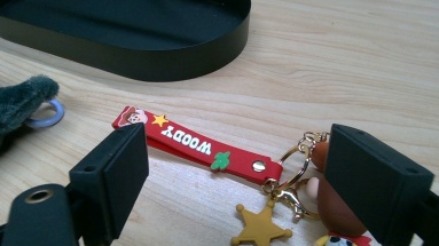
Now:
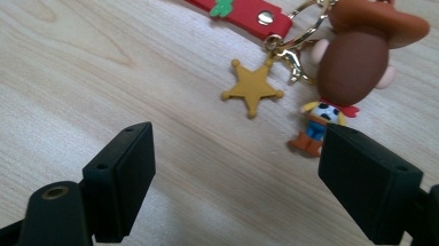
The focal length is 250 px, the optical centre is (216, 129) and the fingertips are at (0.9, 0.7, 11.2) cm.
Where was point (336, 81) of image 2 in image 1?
[338, 212]
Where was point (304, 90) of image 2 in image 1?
[310, 227]
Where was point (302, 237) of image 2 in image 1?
out of view
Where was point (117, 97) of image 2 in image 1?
out of view
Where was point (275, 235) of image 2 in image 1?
out of view
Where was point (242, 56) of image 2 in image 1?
[244, 201]
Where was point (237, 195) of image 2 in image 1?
out of view
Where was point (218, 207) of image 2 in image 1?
out of view
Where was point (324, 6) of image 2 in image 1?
[306, 151]
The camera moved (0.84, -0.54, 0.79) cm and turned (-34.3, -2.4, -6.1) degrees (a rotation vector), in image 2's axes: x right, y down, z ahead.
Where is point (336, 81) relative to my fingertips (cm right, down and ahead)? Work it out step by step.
Same point in image 1: (338, 212)
Lens distortion: small
Corrected for the turn = (338, 212) rotated by (34.3, 2.4, 6.1) degrees = (346, 71)
Parallax in x = 346 - 336 = 10 px
Pixels from centre = 346 - 216 = 130 px
Depth = (focal length · move right - pixels from centre · move ahead) / parallax = (250 · 0.84 - 130 · 0.79) / 10 = (210 - 102.7) / 10 = 107.3 / 10 = 10.7 cm
Right of the camera = (x - centre x) · depth / focal length = (336 - 216) · 10.7 / 250 = 5.1 cm
Down from the camera = (y - centre y) · depth / focal length = (81 - 129) · 10.7 / 250 = -2.1 cm
Offset = (right, down, depth) - fingertips = (5.1, -2.1, 10.7) - (0.9, 0.7, 11.2) = (4.2, -2.8, -0.5) cm
Between the fingers? no
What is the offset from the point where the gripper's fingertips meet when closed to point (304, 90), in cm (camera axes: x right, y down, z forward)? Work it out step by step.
Same point in image 1: (310, 227)
Lens distortion: small
Corrected for the turn = (310, 227) rotated by (34.3, 2.4, 6.1) degrees = (314, 82)
Parallax in x = 314 - 304 = 10 px
Pixels from centre = 314 - 216 = 98 px
Depth = (focal length · move right - pixels from centre · move ahead) / parallax = (250 · 0.84 - 98 · 0.79) / 10 = (210 - 77.42) / 10 = 132.58 / 10 = 13.3 cm
Right of the camera = (x - centre x) · depth / focal length = (304 - 216) · 13.3 / 250 = 4.7 cm
Down from the camera = (y - centre y) · depth / focal length = (90 - 129) · 13.3 / 250 = -2.1 cm
Offset = (right, down, depth) - fingertips = (4.7, -2.1, 13.3) - (0.9, 0.7, 11.2) = (3.8, -2.8, 2.1) cm
Between the fingers? no
